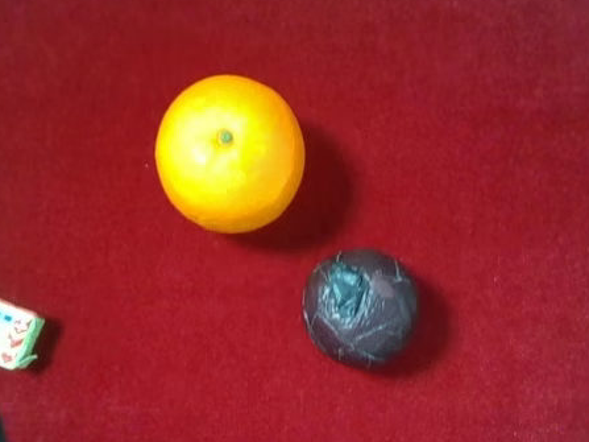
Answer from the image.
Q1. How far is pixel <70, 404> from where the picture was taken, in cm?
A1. around 41.4 centimeters

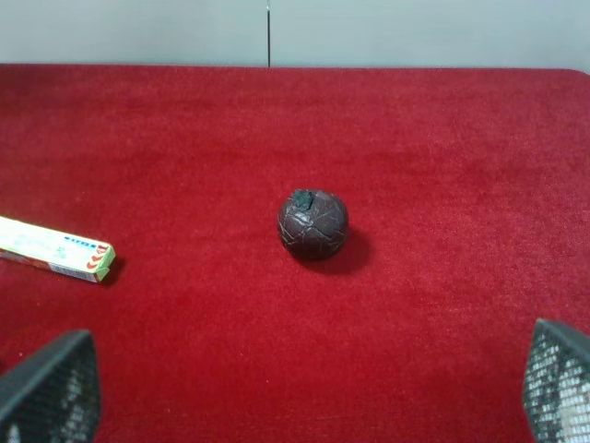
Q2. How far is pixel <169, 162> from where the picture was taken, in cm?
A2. around 54.4 centimeters

